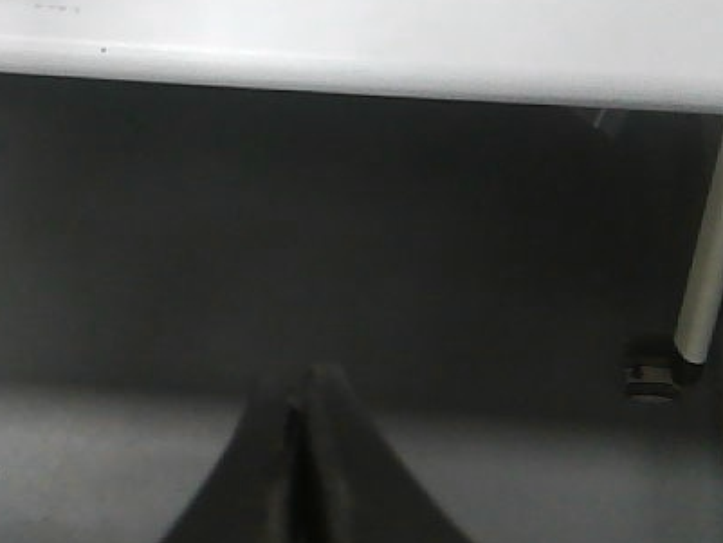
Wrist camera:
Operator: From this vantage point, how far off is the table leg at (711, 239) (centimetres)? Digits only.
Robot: 77.7
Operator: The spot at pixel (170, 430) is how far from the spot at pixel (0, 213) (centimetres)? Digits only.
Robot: 35.5
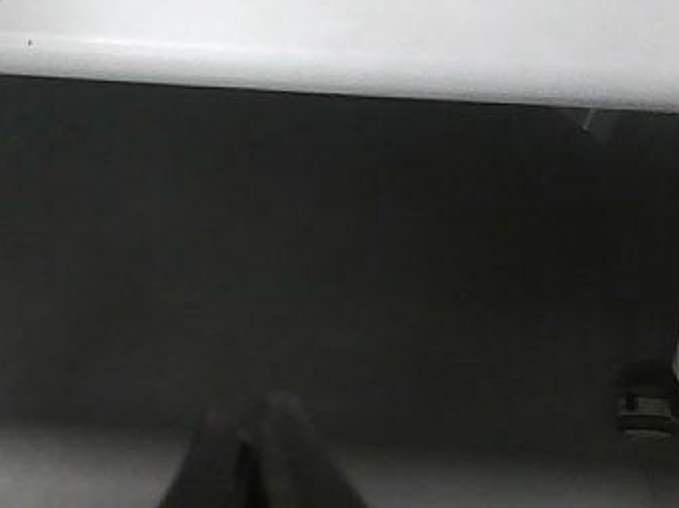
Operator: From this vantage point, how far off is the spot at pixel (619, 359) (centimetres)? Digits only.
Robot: 109.6
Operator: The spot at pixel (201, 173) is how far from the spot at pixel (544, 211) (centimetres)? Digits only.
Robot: 38.2
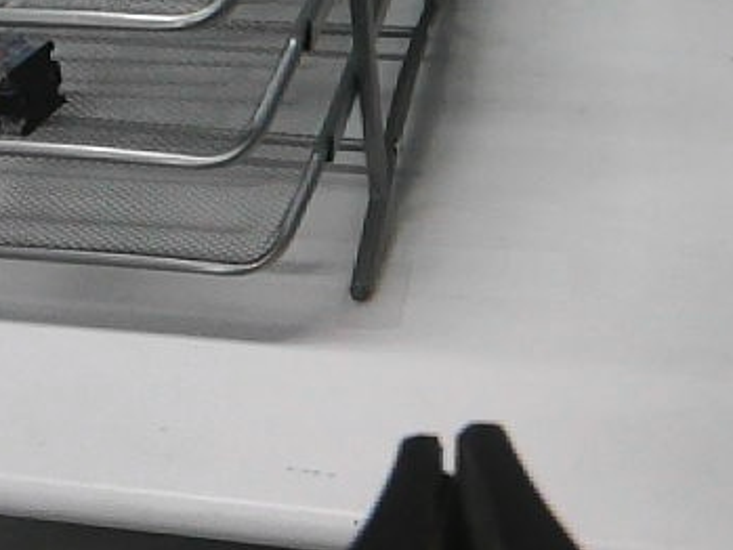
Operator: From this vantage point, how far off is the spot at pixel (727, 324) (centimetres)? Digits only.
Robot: 45.0
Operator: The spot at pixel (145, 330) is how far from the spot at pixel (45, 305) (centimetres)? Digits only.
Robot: 5.6
